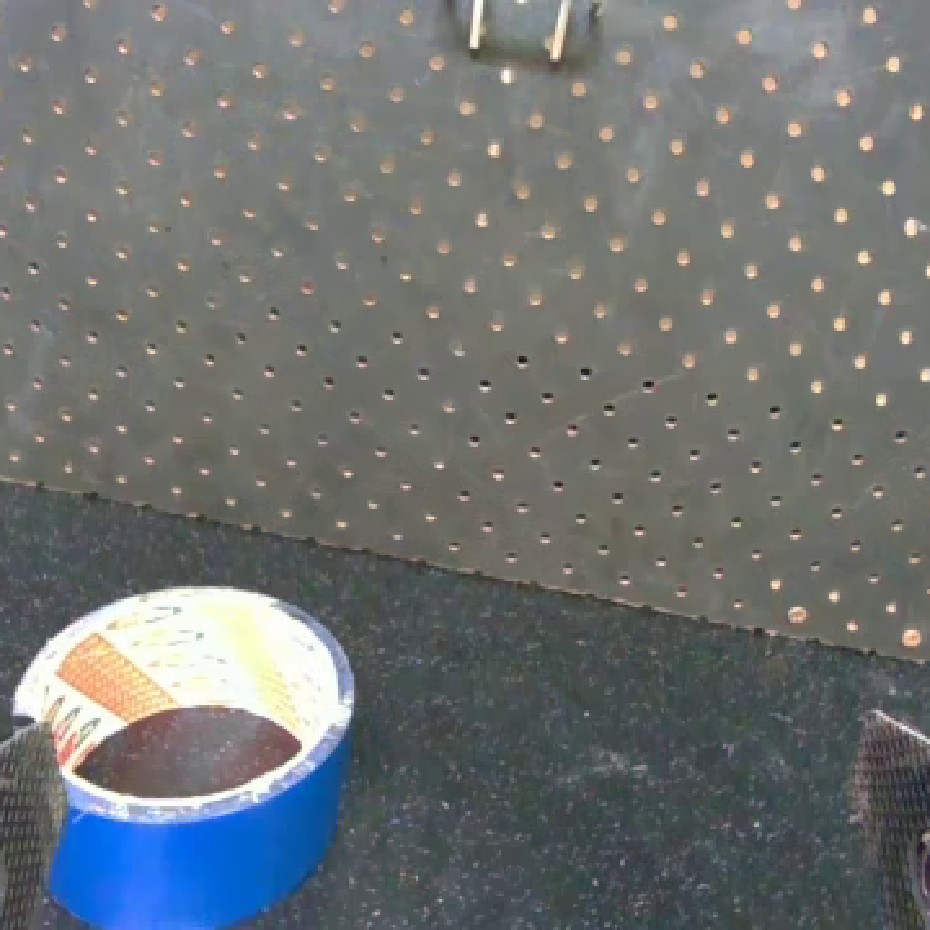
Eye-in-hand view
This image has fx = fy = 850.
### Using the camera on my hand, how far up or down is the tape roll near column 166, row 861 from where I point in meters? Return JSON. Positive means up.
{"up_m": -0.112}

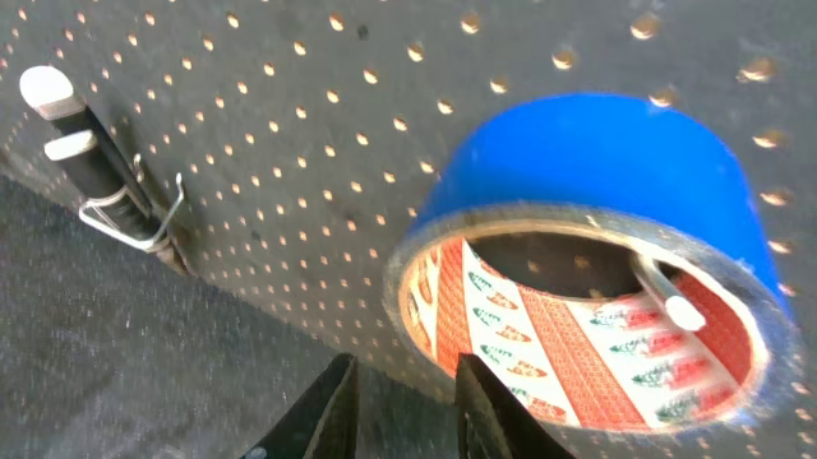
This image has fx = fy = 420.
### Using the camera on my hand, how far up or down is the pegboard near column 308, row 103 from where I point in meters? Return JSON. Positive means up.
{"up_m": 0.043}

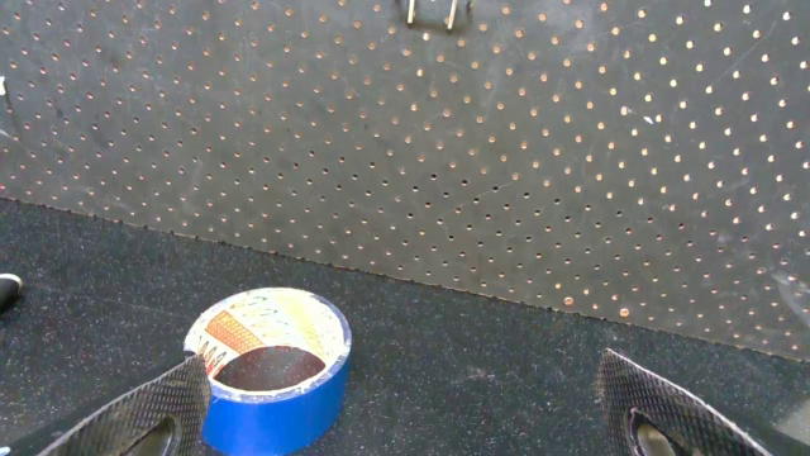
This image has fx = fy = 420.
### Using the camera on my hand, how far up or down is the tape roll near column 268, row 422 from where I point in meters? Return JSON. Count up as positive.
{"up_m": -0.114}

